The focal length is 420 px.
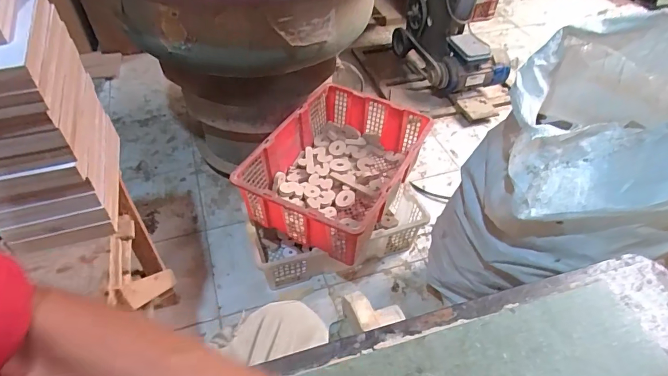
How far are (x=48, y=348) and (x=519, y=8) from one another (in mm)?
2687

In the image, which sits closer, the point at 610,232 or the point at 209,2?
the point at 610,232

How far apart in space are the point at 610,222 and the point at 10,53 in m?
0.86

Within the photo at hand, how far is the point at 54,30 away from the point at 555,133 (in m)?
0.76

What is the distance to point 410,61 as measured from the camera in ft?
6.19

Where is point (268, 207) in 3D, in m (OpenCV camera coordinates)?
(-0.165, 0.050, 1.050)

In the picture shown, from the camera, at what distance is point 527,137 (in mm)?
625

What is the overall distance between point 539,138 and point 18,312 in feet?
2.11

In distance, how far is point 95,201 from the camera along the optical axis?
0.61 metres

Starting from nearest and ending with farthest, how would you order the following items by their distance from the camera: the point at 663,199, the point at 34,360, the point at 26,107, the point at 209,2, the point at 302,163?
the point at 34,360 → the point at 26,107 → the point at 663,199 → the point at 209,2 → the point at 302,163

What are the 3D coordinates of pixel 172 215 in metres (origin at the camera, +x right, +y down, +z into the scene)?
(-0.515, 0.088, 1.320)

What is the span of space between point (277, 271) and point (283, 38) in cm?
59.2

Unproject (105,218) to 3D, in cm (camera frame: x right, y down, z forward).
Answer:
(-35.1, 4.7, 63.7)

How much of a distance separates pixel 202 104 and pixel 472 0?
1.02 meters

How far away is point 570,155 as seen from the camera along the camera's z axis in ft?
2.26

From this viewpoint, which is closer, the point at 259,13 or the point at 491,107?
the point at 259,13

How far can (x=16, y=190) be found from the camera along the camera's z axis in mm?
559

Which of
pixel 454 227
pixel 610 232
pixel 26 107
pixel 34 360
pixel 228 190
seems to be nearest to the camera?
pixel 34 360

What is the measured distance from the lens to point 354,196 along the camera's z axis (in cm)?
115.9

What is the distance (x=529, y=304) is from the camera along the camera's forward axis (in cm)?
39.8

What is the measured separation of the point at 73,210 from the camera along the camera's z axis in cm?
61.1

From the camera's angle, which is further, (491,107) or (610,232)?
(491,107)

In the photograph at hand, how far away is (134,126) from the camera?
5.269 ft
